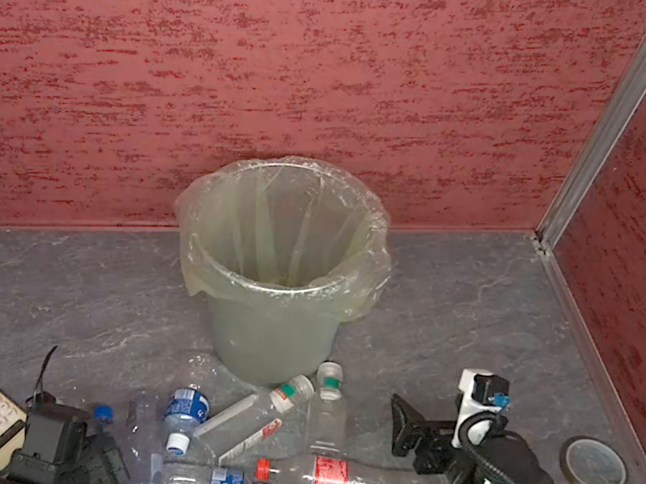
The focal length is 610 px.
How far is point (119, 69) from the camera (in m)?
0.98
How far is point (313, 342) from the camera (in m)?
0.95
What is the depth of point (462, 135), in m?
1.08
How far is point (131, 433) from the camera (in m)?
0.92
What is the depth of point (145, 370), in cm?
103.4
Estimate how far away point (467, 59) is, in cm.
96.9
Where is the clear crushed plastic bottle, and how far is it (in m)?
(145, 417), 0.945 m
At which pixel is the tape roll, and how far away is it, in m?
(591, 461), 0.936 m
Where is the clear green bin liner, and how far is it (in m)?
(316, 231), 0.973 m
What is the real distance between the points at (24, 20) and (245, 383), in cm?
66.9
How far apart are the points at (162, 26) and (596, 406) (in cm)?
93.0
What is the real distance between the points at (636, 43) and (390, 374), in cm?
65.2
